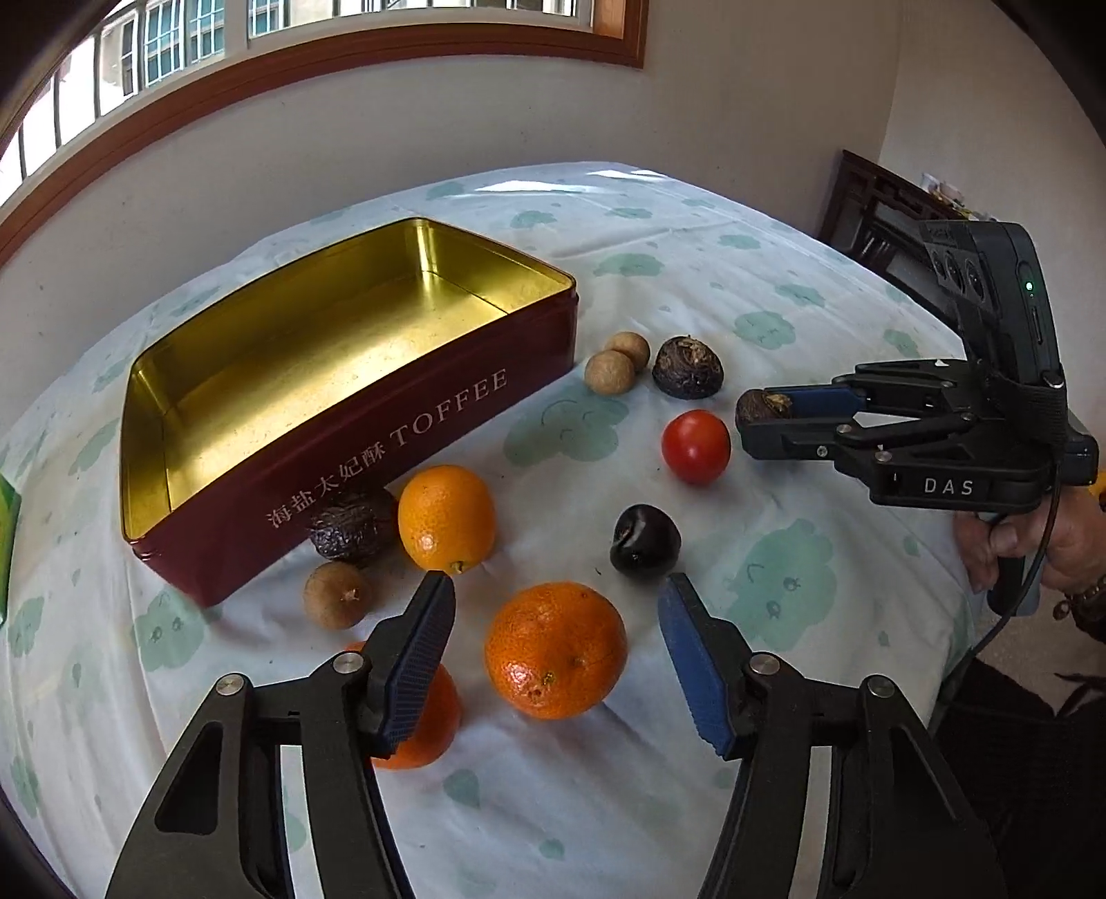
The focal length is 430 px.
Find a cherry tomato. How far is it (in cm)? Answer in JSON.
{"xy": [697, 438], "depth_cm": 16.8}
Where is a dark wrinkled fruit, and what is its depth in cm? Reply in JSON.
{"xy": [685, 369], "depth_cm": 20.5}
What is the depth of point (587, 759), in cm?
11.1
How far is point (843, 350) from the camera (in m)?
0.27
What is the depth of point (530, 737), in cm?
11.5
